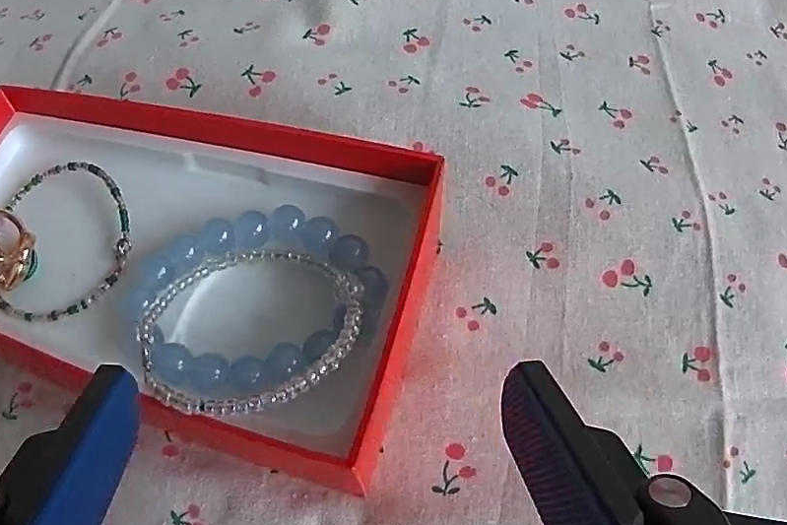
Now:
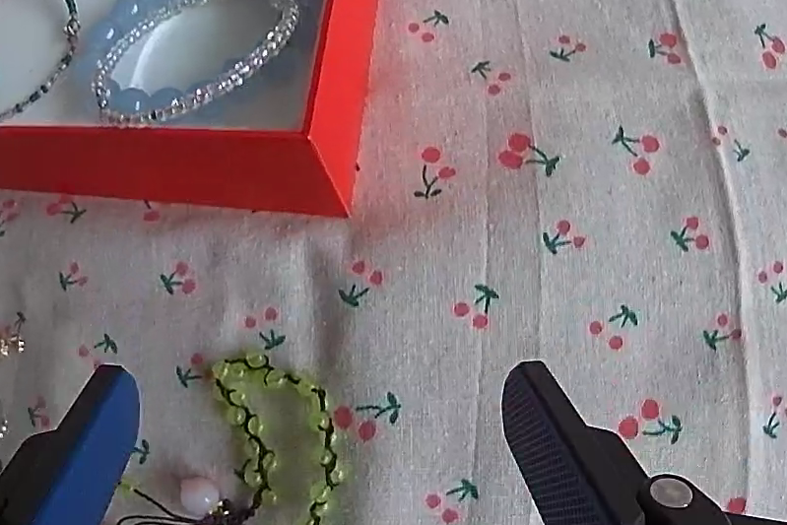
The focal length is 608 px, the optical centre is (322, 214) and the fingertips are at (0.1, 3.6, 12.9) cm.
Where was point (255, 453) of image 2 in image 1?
out of view
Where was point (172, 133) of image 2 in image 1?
[216, 422]
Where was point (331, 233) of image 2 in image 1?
[346, 512]
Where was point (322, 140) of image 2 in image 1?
[362, 459]
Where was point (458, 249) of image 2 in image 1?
out of view
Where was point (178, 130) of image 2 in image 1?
[223, 423]
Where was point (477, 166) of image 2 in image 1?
[497, 472]
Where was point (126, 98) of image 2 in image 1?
[169, 356]
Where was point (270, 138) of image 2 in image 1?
[313, 456]
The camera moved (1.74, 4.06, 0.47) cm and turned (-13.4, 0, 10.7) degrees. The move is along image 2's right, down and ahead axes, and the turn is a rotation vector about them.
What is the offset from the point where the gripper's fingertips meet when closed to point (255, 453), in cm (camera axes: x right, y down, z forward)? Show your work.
In image 1: out of view, so can't triangulate
Estimated depth ≈ 16.1 cm
Right of the camera ≈ -1.9 cm
Down from the camera ≈ 6.7 cm
Offset = (right, down, depth) - fingertips = (-1.9, 6.7, 16.1) - (0.1, 3.6, 12.9) = (-2.0, 3.1, 3.2) cm
Is that point where the fingertips would close? no
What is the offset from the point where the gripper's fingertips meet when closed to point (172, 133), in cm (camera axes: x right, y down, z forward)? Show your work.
In image 1: (216, 422)
Lens distortion: too large to triangulate
Estimated depth ≈ 14.0 cm
Right of the camera = (x - centre x) * depth / focal length = (172 - 322) * 14.0 / 608 = -3.5 cm
Down from the camera = (y - centre y) * depth / focal length = (133 - 214) * 14.0 / 608 = -1.9 cm
Offset = (right, down, depth) - fingertips = (-3.5, -1.9, 14.0) - (0.1, 3.6, 12.9) = (-3.6, -5.5, 1.1) cm
Is that point where the fingertips would close? no
